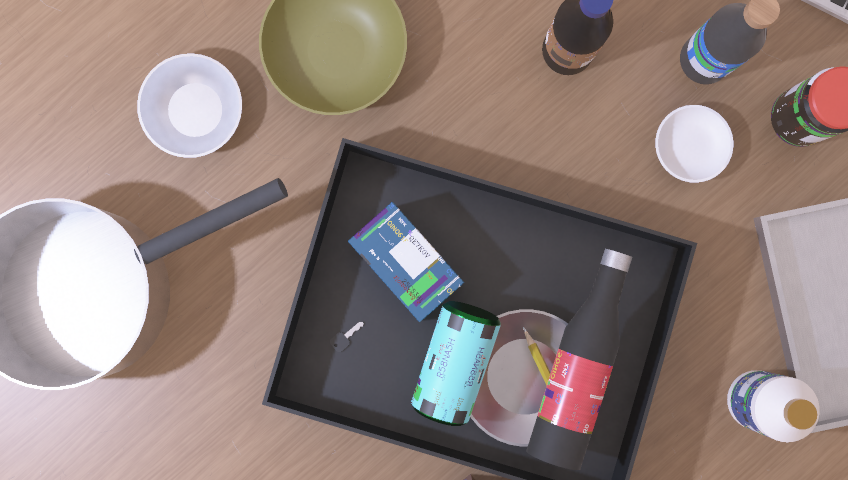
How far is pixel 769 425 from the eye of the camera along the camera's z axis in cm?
119.9

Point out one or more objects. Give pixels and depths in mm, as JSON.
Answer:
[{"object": "pot", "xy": [90, 286], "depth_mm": 1324}, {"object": "can", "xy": [455, 363], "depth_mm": 1228}]

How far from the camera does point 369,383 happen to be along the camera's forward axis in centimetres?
132.0

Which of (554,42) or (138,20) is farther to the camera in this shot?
(138,20)

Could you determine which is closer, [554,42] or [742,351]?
[554,42]

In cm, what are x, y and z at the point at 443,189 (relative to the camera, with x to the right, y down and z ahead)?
(2.2, -5.8, 133.0)

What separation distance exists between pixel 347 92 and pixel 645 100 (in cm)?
34.2

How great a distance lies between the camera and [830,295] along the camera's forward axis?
1.324 meters

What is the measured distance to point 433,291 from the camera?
1251 millimetres

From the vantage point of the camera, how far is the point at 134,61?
1341 mm

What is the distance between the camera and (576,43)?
3.912 ft

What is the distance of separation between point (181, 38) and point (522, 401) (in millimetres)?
571

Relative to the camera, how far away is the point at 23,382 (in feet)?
3.968

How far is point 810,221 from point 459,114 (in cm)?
41.9

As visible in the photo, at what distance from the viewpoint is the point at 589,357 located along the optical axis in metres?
1.206

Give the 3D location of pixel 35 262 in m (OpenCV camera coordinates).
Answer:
(-0.443, 0.026, 1.326)

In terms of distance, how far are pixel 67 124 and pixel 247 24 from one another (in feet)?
0.776
